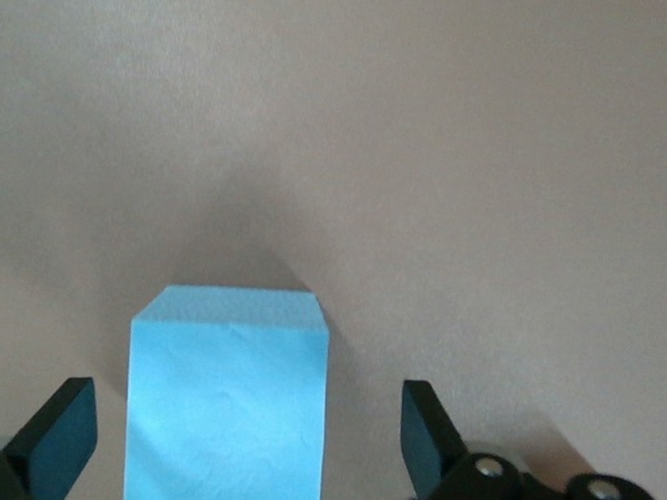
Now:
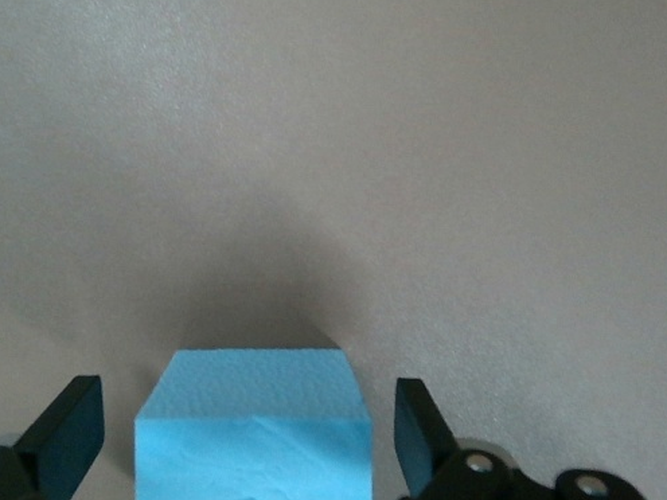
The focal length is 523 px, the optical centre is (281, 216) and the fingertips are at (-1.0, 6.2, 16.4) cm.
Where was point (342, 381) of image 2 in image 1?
[309, 310]
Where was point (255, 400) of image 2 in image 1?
[233, 315]
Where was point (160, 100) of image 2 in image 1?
[166, 64]
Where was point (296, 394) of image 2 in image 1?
[268, 314]
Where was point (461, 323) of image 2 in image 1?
[420, 276]
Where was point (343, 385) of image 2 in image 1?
[309, 312]
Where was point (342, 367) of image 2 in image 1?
[311, 303]
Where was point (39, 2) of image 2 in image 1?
out of view
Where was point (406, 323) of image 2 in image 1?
[371, 273]
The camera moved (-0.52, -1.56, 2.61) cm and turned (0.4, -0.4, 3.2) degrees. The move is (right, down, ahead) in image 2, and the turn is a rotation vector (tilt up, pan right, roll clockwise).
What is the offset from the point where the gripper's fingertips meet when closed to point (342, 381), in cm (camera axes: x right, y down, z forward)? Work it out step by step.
In image 1: (309, 310)
Lens distortion: small
Without the rotation = (309, 310) rotated by (-0.4, 0.4, -3.2) degrees = (318, 312)
Parallax in y = 312 - 381 = -69 px
Pixels from centre = 312 - 216 = 96 px
Depth = (focal length × move down - pixels from centre × move ahead) / parallax = (523 × (-1.56) - 96 × 2.61) / (-69) = (-815.88 - 250.56) / (-69) = -1066.44 / (-69) = 15.5 cm
Right of the camera = (x - centre x) × depth / focal length = (342 - 281) × 15.5 / 523 = 1.8 cm
Down from the camera = (y - centre y) × depth / focal length = (381 - 216) × 15.5 / 523 = 4.9 cm
From the fingertips = (right, down, depth) - fingertips = (1.8, 4.9, 15.5) - (-1.0, 6.2, 16.4) = (2.8, -1.3, -0.9) cm
Between the fingers? maybe
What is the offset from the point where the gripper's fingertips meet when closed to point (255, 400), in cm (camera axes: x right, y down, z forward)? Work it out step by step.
In image 1: (233, 315)
Lens distortion: small
Without the rotation = (233, 315) rotated by (-0.4, 0.4, -3.2) degrees = (242, 321)
Parallax in y = 321 - 400 = -79 px
Pixels from centre = 321 - 216 = 105 px
Depth = (focal length × move down - pixels from centre × move ahead) / parallax = (523 × (-1.56) - 105 × 2.61) / (-79) = (-815.88 - 274.05) / (-79) = -1089.93 / (-79) = 13.8 cm
Right of the camera = (x - centre x) × depth / focal length = (255 - 281) × 13.8 / 523 = -0.7 cm
Down from the camera = (y - centre y) × depth / focal length = (400 - 216) × 13.8 / 523 = 4.9 cm
From the fingertips = (right, down, depth) - fingertips = (-0.7, 4.9, 13.8) - (-1.0, 6.2, 16.4) = (0.3, -1.3, -2.6) cm
Between the fingers? maybe
